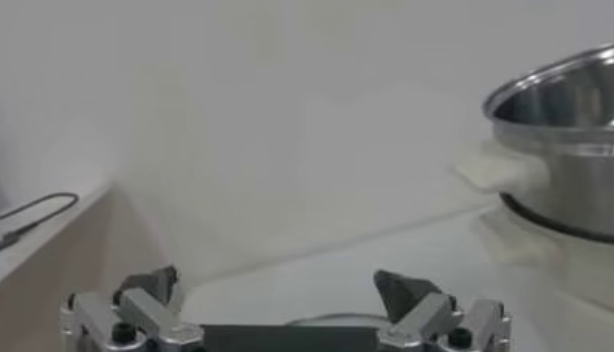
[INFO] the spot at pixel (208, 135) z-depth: 79.0 centimeters
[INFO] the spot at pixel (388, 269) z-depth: 69.5 centimeters
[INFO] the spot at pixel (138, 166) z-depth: 80.7 centimeters
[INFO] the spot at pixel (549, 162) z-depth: 35.5 centimeters
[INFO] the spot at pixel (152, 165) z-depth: 80.5 centimeters
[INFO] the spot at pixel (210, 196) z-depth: 81.0 centimeters
